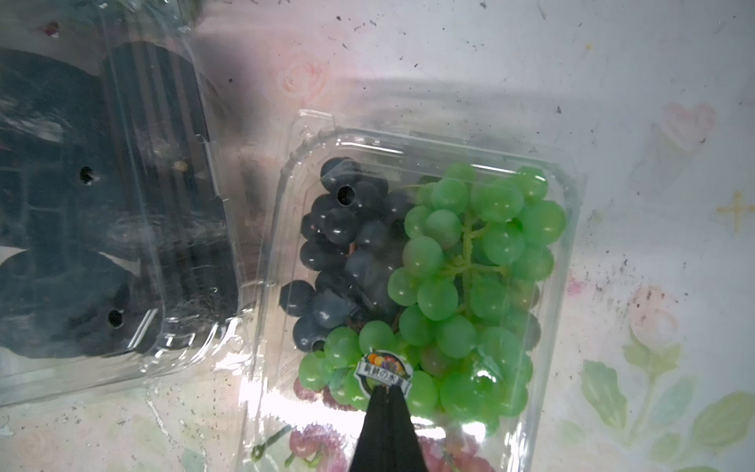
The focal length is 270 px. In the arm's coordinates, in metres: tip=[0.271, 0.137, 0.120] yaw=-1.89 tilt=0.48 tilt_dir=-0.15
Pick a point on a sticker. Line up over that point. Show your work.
Sticker: pixel (385, 369)
Where the gripper would land: (386, 372)
Offset right in the picture ≈ -0.001 m
Offset up in the picture ≈ 0.002 m
Picture right, in the arm's axes = (cos(yaw), sin(yaw)) = (cos(-1.89), sin(-1.89)) = (-0.314, -0.949)
Picture up, in the arm's axes = (-sin(yaw), cos(yaw)) = (0.949, -0.314)
Move = offset right × picture right + offset up × picture up = -0.001 × (-0.314, -0.949) + 0.002 × (0.949, -0.314) = (0.002, 0.000) m
Goal = tip + move = (0.271, 0.137) + (0.002, 0.000) = (0.273, 0.137) m
Distance to move = √(0.002² + 0.000²) = 0.002 m
Lined up already (within 0.02 m)? 0.002 < 0.02, so yes
